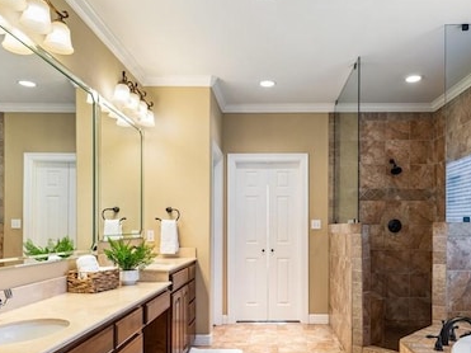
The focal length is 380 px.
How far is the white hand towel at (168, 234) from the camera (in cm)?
361.1
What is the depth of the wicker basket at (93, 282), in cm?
231.1
